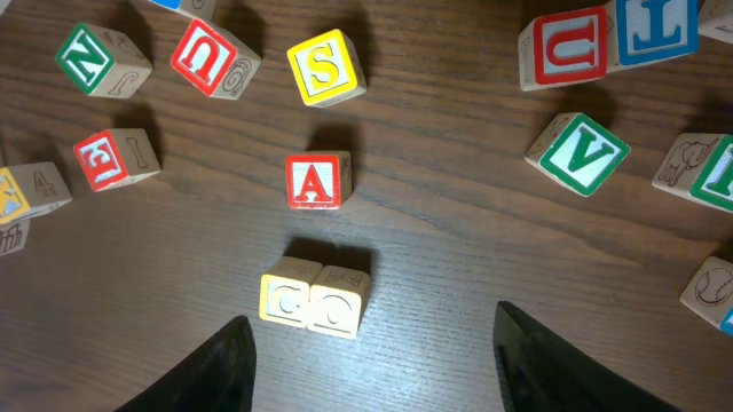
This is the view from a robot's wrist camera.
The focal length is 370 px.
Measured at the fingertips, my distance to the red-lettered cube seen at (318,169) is 0.117 meters.
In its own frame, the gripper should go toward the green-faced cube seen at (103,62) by 0.146 meters to the left and 0.058 meters up.
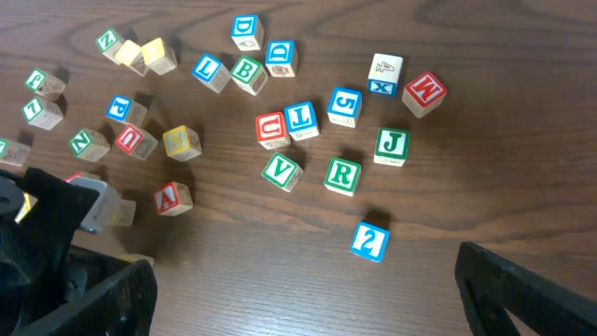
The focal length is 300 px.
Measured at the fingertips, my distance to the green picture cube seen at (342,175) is 0.212 meters.
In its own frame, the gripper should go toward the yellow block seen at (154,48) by 0.185 meters to the left and 0.049 meters up.
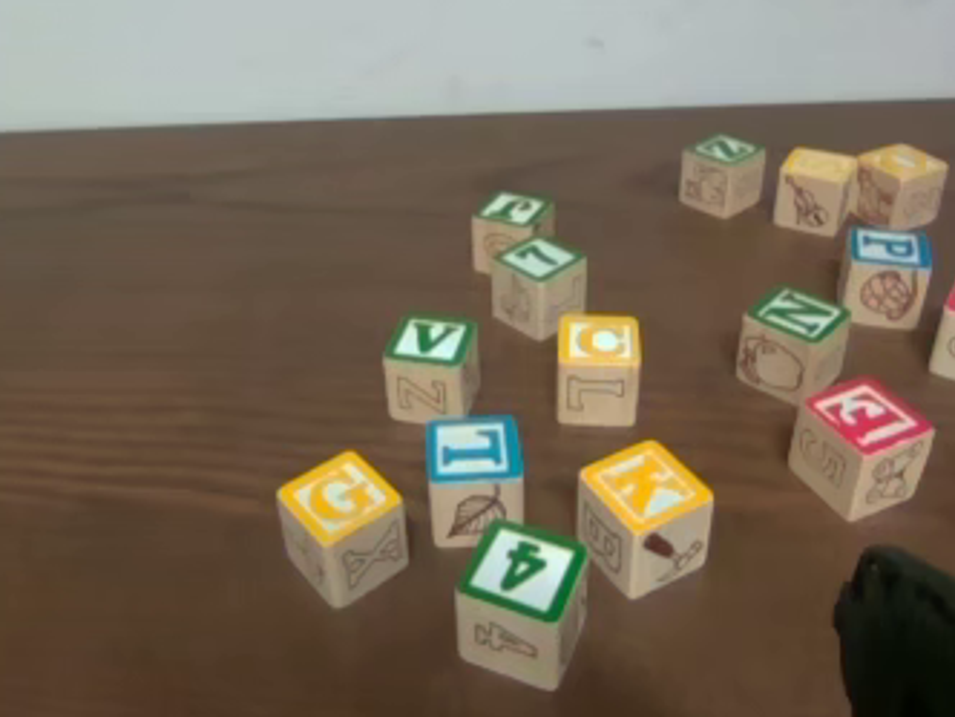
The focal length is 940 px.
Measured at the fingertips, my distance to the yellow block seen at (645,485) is 0.210 meters.
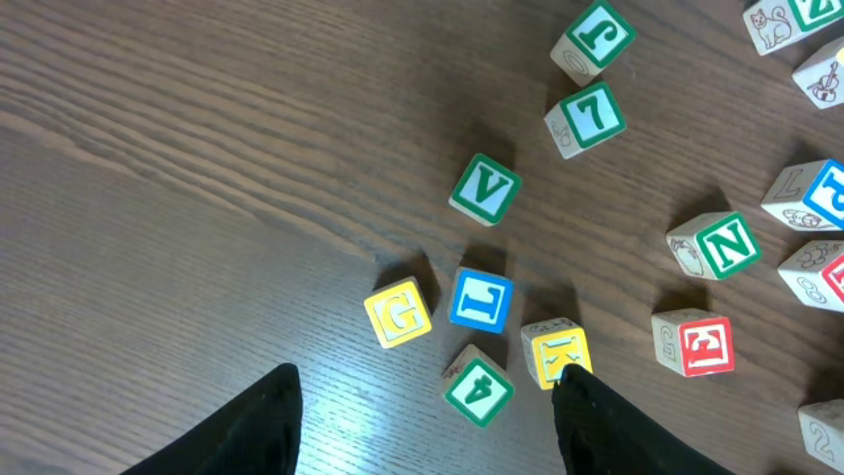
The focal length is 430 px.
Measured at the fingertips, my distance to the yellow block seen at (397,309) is 0.143 meters.
